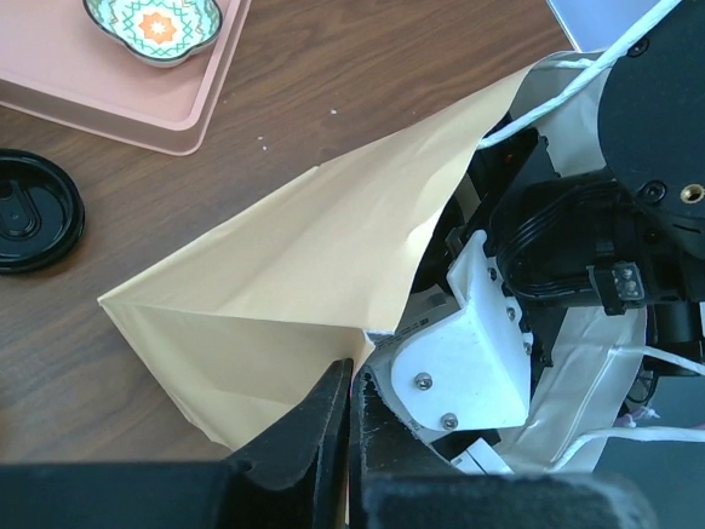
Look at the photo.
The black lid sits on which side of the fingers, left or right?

I'm going with left.

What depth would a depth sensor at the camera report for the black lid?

It's roughly 0.349 m from the lens.

